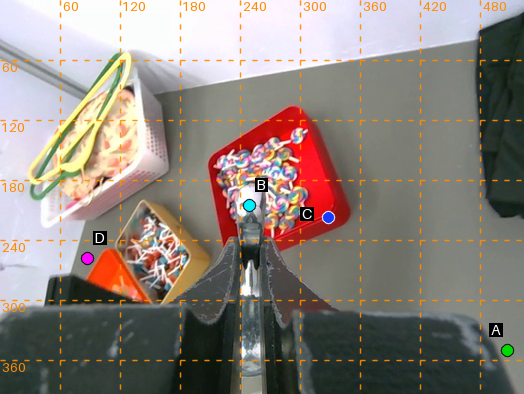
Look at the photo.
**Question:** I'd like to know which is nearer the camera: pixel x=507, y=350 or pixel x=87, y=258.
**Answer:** Pixel x=507, y=350.

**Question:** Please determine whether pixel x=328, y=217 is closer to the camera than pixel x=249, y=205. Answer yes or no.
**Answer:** No.

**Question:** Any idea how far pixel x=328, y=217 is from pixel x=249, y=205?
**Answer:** About 30.8 cm.

